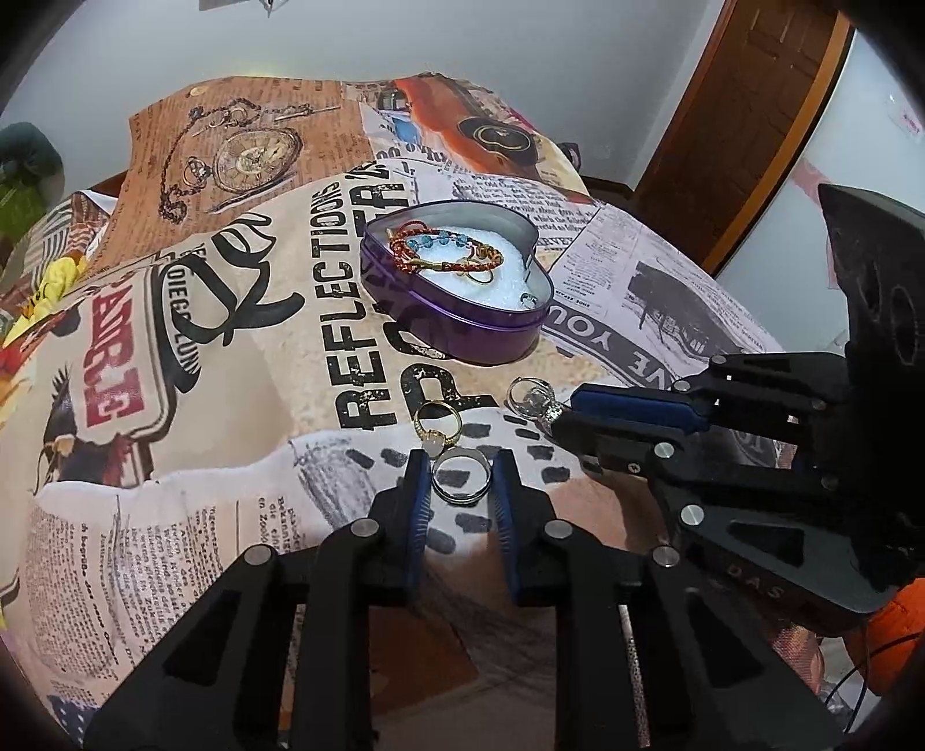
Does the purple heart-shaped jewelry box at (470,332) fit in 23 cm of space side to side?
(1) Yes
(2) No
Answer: (1) Yes
